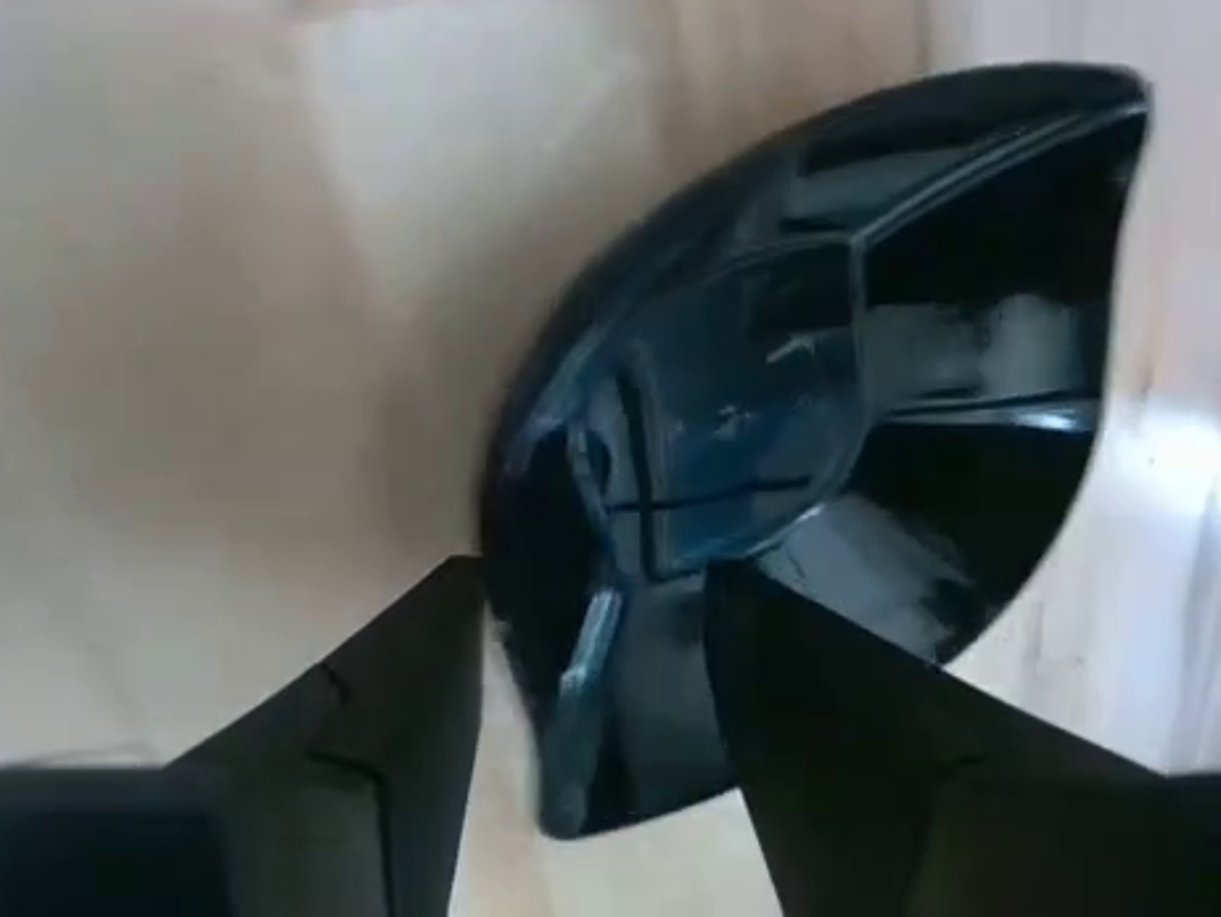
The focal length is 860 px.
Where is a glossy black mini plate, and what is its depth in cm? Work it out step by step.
Location: (828, 363)
Edges: (496, 610), (1116, 251)
Span in pixels = sqrt((1116 - 496)^2 + (610 - 251)^2) = 716 px
Actual span: about 9.5 cm
Depth = focal length * actual span / span in pixels = 860 * 9.5 / 716 = 11.4 cm
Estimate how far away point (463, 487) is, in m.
0.109
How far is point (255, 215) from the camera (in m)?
0.090
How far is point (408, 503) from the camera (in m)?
0.108
